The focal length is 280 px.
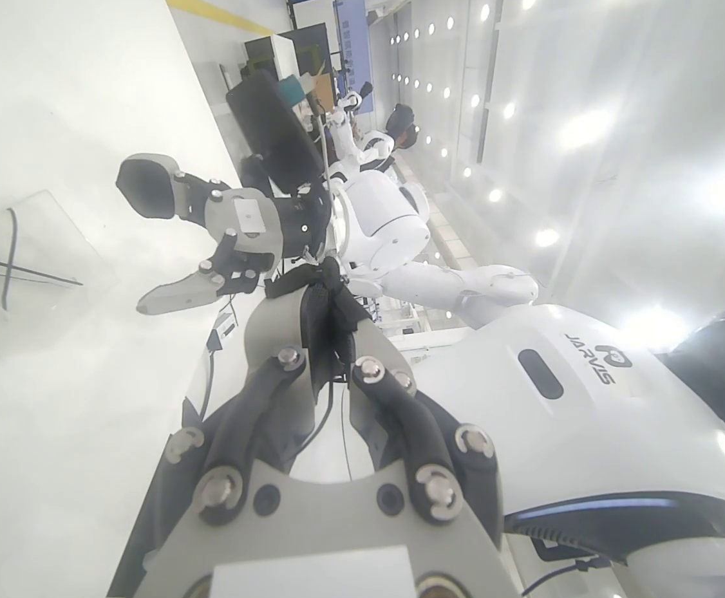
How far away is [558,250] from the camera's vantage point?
4681mm

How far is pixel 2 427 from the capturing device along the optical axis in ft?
0.617

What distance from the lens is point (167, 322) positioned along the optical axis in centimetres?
37.4

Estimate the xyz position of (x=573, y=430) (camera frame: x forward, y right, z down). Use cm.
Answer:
(33.1, 22.1, 13.9)

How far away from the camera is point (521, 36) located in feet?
14.639

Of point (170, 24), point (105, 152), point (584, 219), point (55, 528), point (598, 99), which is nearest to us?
point (55, 528)

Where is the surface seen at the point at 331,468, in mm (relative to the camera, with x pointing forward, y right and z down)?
(370, -42, 218)

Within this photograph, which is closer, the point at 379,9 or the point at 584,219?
the point at 584,219

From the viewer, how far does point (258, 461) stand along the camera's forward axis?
2.67 inches

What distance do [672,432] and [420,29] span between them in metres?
8.008

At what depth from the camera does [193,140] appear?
19.97 inches

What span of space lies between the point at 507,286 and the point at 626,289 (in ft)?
15.146

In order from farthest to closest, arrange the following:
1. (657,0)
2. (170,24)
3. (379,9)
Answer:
1. (379,9)
2. (657,0)
3. (170,24)

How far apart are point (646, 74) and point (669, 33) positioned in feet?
1.069

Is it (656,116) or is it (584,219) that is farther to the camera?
(584,219)

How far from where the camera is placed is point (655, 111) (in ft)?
10.956

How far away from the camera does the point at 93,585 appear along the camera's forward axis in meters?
0.235

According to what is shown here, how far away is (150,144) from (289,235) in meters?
0.338

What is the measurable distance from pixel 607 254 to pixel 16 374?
17.175 feet

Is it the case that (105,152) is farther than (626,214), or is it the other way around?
(626,214)

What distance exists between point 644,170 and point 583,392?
4.580m

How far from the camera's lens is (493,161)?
17.804 ft

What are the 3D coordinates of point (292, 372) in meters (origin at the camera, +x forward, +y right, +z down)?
(0.090, -0.023, 0.023)
